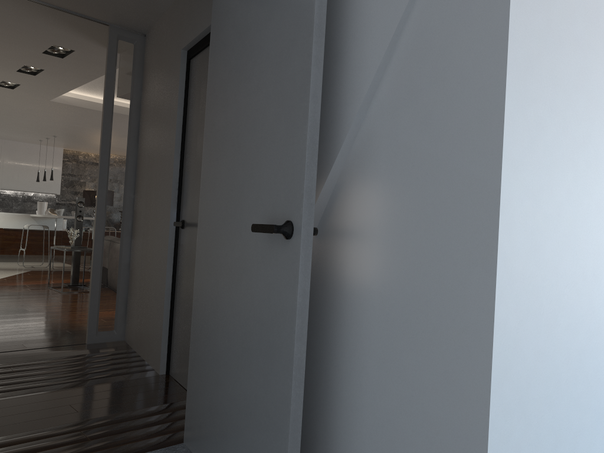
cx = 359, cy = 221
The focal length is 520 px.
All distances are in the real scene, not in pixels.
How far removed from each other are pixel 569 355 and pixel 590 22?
883 mm

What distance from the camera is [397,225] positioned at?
1.46 metres

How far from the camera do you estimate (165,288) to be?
3.32 m

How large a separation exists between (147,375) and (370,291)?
2.33 metres

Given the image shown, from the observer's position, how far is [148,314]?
11.9 feet

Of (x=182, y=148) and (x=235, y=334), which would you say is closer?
(x=235, y=334)

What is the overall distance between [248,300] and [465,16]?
1154mm

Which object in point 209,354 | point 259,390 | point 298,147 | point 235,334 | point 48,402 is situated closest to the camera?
point 298,147

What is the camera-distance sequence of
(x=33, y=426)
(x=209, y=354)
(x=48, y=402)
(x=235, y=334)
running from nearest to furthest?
(x=235, y=334) → (x=209, y=354) → (x=33, y=426) → (x=48, y=402)

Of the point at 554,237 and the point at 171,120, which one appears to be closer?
the point at 554,237

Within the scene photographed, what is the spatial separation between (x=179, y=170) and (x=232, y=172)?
59.3 inches

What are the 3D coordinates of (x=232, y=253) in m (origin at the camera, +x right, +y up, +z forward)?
(-0.48, -0.12, 1.97)

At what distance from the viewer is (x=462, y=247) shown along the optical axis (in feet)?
4.12

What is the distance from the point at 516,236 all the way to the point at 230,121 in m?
1.31

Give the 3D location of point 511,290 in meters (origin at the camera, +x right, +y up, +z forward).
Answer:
(0.35, -0.16, 1.20)

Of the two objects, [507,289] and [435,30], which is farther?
[435,30]

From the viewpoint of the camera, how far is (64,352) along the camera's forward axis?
3.72 m

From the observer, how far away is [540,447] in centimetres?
127

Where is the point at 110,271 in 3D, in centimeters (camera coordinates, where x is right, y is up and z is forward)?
(-198, -40, 413)

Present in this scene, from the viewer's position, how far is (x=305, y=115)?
61.8 inches

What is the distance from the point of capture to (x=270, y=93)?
178 centimetres

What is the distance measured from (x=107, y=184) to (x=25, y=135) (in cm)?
754

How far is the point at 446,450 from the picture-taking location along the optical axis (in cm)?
126
